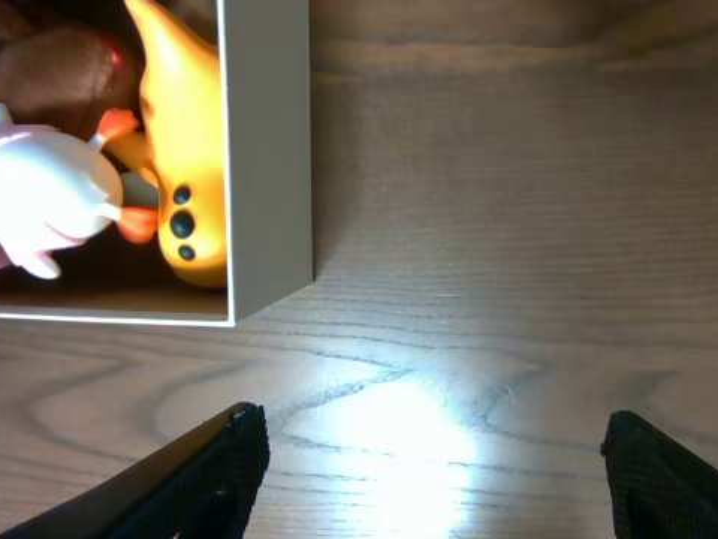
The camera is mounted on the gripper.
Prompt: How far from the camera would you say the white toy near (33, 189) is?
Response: Around 212 mm

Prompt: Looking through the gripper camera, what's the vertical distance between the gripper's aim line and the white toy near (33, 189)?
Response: Up 14 mm

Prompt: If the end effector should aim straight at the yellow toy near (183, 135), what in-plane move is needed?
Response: Left 127 mm and up 31 mm

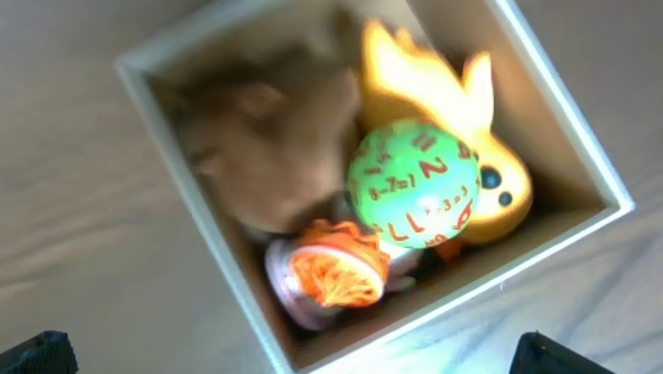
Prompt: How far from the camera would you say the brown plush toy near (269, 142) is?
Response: Around 251 mm

